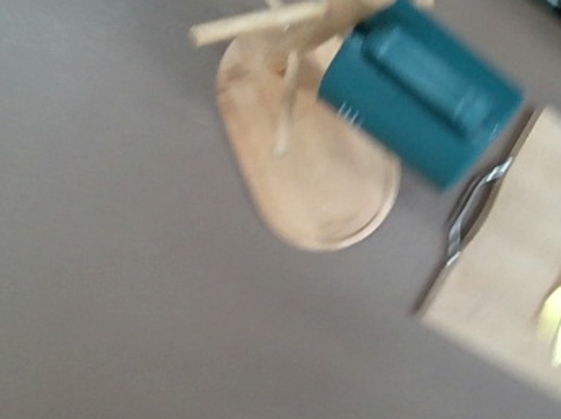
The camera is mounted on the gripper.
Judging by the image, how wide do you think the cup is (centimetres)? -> 6.6
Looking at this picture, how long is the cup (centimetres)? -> 9.4
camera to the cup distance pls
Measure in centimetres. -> 33.1
